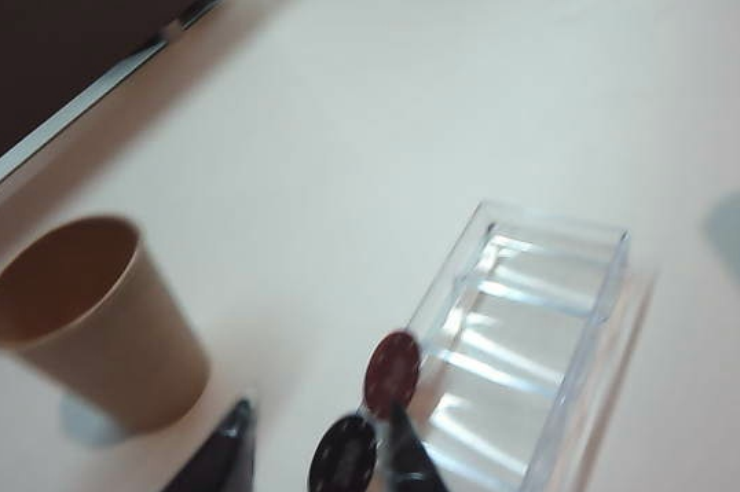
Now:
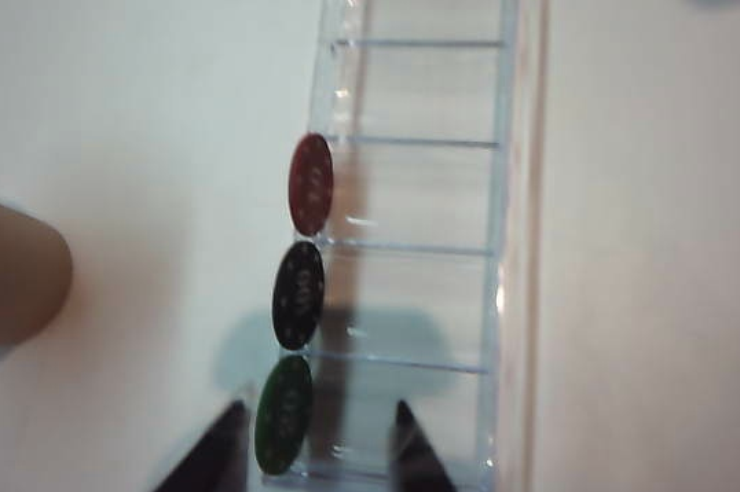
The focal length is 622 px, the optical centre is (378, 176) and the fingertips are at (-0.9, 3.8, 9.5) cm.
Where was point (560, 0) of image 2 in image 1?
[655, 301]
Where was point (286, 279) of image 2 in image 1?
[336, 437]
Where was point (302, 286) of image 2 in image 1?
[347, 461]
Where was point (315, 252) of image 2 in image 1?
[372, 437]
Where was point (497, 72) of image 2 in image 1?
[581, 340]
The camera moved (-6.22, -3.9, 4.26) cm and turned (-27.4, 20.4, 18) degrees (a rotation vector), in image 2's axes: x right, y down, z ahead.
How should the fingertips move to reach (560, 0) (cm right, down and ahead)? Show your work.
Same point in image 1: (655, 301)
Lens distortion: small
Without the rotation = (655, 301) rotated by (27.4, -20.4, -18) degrees = (400, -54)
Parallax in x = 400 − 560 = -160 px
Pixels from centre = 400 − 378 = 22 px
Depth = (focal length × move right − pixels from centre × move ahead) ÷ parallax = (622 × (-6.22) − 22 × 4.26) ÷ (-160) = (-3868.84 − 93.72) ÷ (-160) = -3962.56 ÷ (-160) = 24.8 cm
Right of the camera = (x − centre x) × depth ÷ focal length = (560 − 378) × 24.8 ÷ 622 = 7.3 cm
Down from the camera = (y − centre y) × depth ÷ focal length = (0 − 176) × 24.8 ÷ 622 = -7.0 cm
Offset = (right, down, depth) − fingertips = (7.3, -7.0, 24.8) − (-0.9, 3.8, 9.5) = (8.2, -10.8, 15.3) cm
Would closing now pinch that exact spot? no
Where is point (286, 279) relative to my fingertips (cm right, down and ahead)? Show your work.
Same point in image 1: (336, 437)
Lens distortion: small
Without the rotation = (336, 437) rotated by (27.4, -20.4, -18) degrees = (150, 170)
Parallax in x = 150 − 286 = -136 px
Pixels from centre = 150 − 378 = -228 px
Depth = (focal length × move right − pixels from centre × move ahead) ÷ parallax = (622 × (-6.22) − (-228) × 4.26) ÷ (-136) = (-3868.84 − (-971.28)) ÷ (-136) = -2897.56 ÷ (-136) = 21.3 cm
Right of the camera = (x − centre x) × depth ÷ focal length = (286 − 378) × 21.3 ÷ 622 = -3.2 cm
Down from the camera = (y − centre y) × depth ÷ focal length = (279 − 176) × 21.3 ÷ 622 = 3.5 cm
Offset = (right, down, depth) − fingertips = (-3.2, 3.5, 21.3) − (-0.9, 3.8, 9.5) = (-2.3, -0.3, 11.8) cm
Would closing now pinch that exact spot? no
